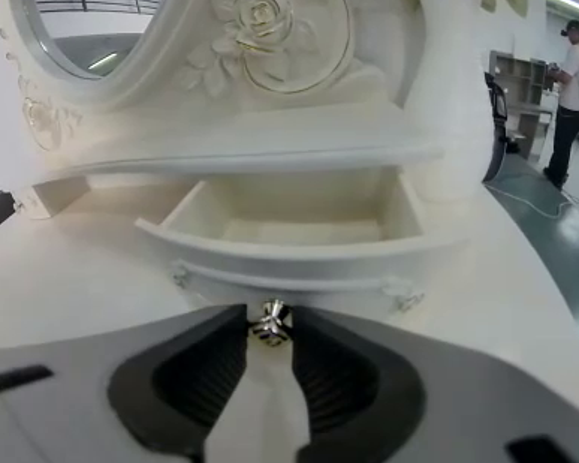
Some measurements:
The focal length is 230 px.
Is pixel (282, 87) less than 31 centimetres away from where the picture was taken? Yes
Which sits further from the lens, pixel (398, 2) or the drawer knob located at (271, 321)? I think pixel (398, 2).
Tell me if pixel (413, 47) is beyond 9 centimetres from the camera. Yes
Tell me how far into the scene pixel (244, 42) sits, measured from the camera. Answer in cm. Depth: 18.3 centimetres.
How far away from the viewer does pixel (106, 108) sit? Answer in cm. Depth: 26.2 centimetres.
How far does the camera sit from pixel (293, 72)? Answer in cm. It's about 20.3 centimetres away.
